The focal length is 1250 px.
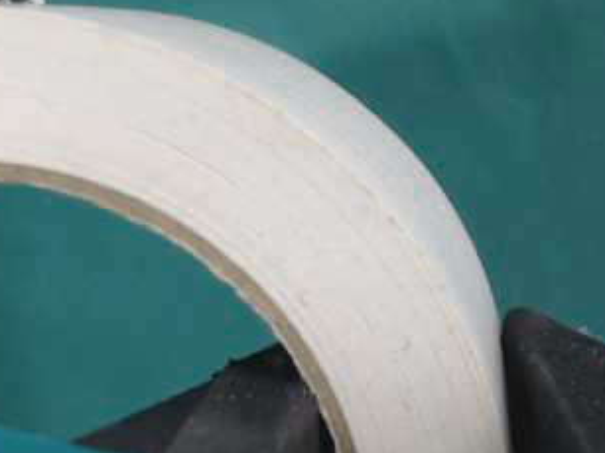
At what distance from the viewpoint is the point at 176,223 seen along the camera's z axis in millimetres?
119

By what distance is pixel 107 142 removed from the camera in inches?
4.64

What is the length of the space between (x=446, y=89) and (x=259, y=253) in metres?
0.257

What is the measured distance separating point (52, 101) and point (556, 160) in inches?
10.34

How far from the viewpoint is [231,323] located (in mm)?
375

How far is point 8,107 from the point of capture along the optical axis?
0.118m

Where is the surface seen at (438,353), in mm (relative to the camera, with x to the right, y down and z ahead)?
(13, 12, 121)

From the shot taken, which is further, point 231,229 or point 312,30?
point 312,30

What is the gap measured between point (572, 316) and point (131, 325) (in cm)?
13.1

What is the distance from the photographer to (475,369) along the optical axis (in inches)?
4.78

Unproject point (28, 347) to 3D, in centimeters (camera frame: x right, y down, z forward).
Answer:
(-8.3, 3.7, 38.5)

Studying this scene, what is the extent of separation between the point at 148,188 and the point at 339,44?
10.33 inches

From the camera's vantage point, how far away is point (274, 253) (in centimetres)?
11.9

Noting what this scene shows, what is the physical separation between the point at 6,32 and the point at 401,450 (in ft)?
0.177

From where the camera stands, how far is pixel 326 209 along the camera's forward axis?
11.8cm

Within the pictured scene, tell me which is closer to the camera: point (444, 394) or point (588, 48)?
point (444, 394)

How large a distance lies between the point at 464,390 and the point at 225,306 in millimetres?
257

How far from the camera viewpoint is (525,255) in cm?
36.2

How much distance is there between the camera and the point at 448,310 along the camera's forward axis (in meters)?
0.120

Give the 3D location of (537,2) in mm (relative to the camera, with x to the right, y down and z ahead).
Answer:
(68, -65, 365)

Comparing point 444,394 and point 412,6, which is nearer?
point 444,394
